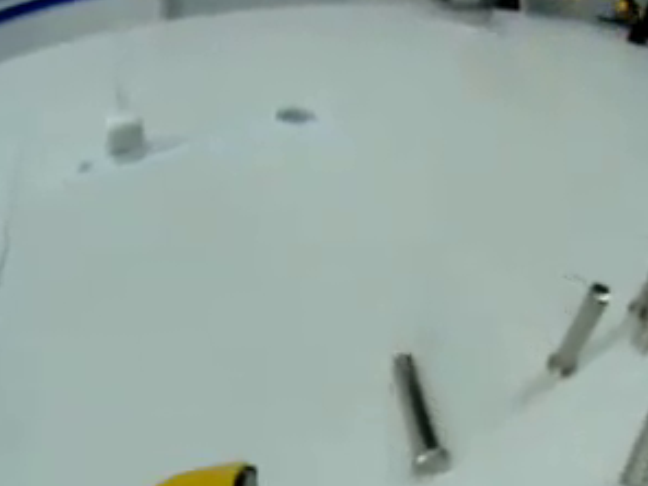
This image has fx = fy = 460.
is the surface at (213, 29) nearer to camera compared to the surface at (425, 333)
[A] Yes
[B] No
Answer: B
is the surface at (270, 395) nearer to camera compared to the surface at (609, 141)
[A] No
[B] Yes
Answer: B
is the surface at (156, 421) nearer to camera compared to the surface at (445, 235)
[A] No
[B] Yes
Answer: B
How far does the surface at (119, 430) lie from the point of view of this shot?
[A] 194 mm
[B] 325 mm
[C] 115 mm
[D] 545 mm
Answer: A
